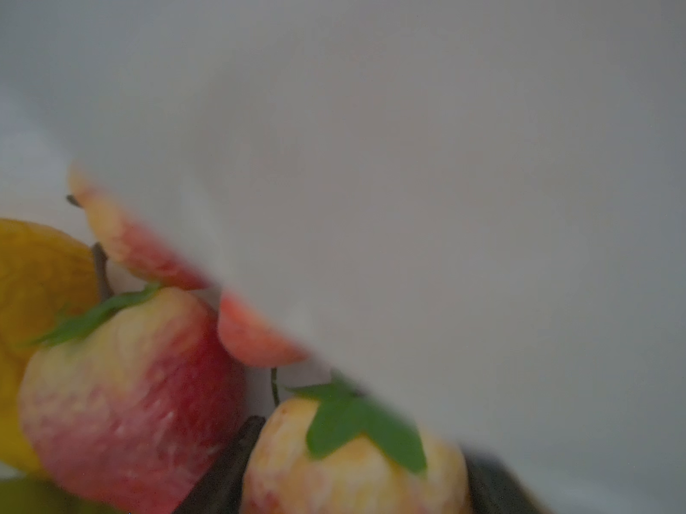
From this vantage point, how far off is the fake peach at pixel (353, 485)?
5.9 cm.
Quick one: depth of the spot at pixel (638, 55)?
14.2 cm.
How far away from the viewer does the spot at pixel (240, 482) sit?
6.4 cm.
